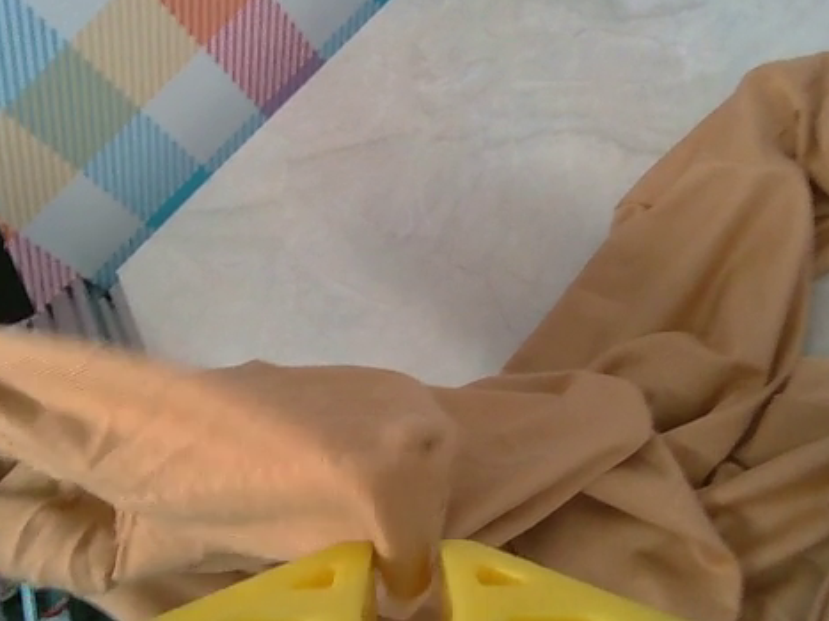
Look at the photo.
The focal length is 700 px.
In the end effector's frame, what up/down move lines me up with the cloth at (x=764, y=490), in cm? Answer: down: 9.9 cm
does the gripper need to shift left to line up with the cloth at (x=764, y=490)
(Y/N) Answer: N
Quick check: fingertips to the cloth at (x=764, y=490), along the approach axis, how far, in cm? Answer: around 13.4 cm
